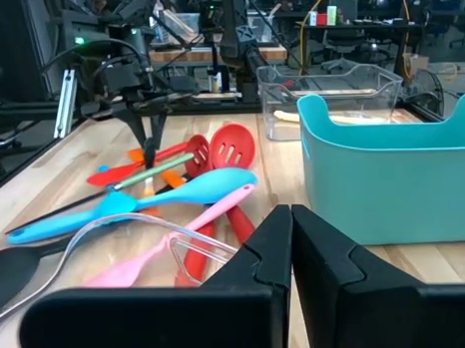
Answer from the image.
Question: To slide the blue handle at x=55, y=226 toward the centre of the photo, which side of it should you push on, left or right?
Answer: Left

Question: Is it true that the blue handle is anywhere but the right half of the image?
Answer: Yes

